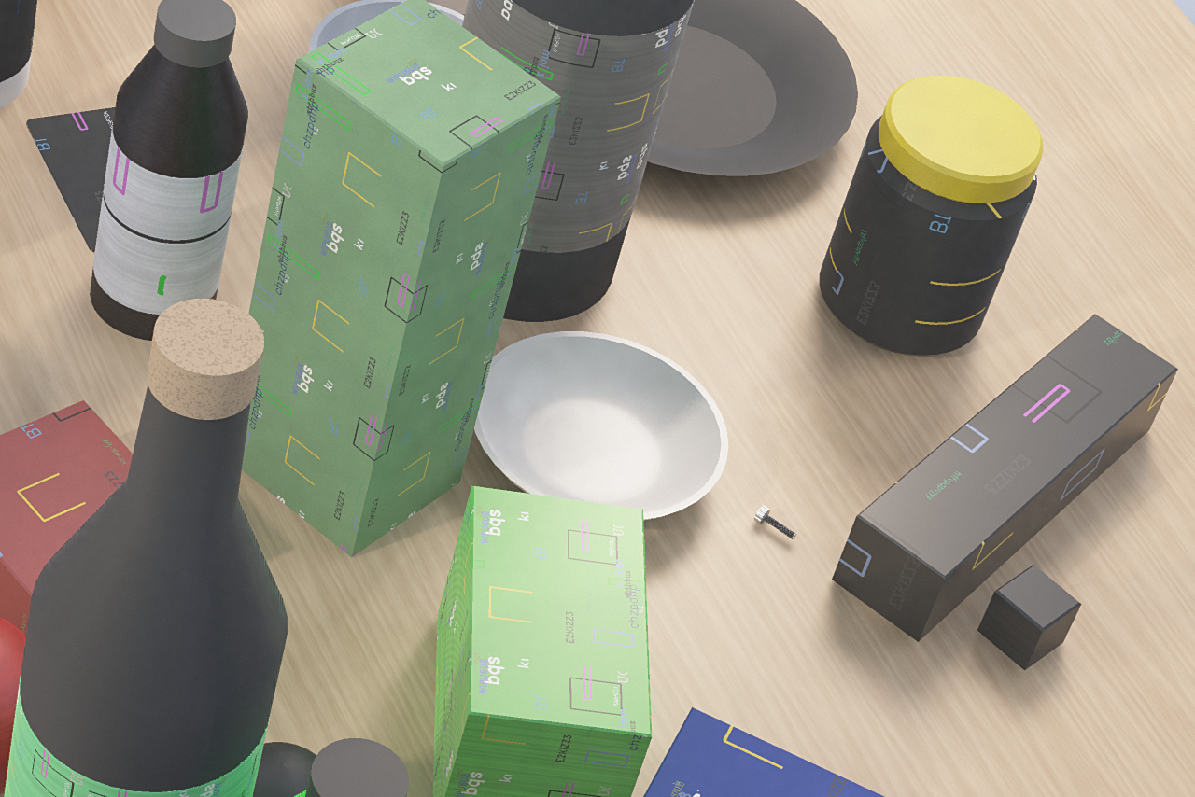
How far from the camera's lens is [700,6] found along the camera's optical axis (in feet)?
4.972

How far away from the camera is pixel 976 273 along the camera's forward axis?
1347 millimetres

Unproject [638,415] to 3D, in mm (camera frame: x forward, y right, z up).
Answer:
(1312, 17, -7)

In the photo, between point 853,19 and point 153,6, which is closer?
point 153,6

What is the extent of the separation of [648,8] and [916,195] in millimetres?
156

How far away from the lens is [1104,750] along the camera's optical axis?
48.83 inches

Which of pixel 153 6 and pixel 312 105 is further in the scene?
pixel 153 6

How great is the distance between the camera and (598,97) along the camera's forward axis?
4.142 ft

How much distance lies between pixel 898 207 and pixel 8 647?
439mm

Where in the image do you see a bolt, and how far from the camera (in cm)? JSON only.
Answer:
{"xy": [766, 517], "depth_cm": 128.6}

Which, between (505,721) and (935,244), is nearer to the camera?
(505,721)

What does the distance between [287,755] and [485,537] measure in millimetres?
111

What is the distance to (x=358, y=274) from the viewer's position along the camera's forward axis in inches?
45.17

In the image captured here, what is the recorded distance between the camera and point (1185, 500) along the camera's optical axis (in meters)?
1.353

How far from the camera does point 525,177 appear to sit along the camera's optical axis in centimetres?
114.8

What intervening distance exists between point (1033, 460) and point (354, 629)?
290 millimetres

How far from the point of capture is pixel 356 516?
3.982 feet

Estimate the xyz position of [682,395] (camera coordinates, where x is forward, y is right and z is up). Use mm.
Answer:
(1312, 35, 1)
